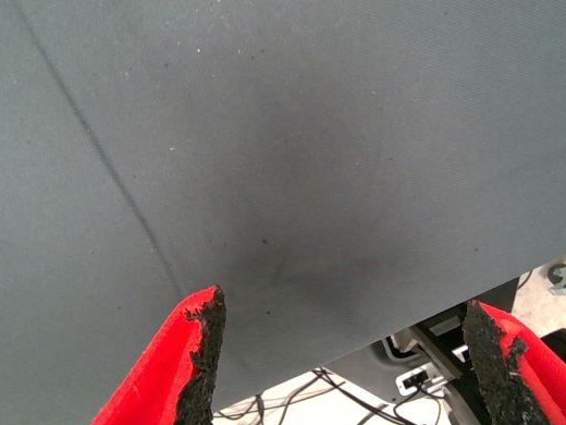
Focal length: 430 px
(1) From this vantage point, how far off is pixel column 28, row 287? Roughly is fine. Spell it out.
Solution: One hundred ninety-two millimetres.
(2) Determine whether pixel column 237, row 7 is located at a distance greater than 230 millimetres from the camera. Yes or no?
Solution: No.
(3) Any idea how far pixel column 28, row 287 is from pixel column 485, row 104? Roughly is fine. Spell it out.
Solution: Two hundred twenty-two millimetres.
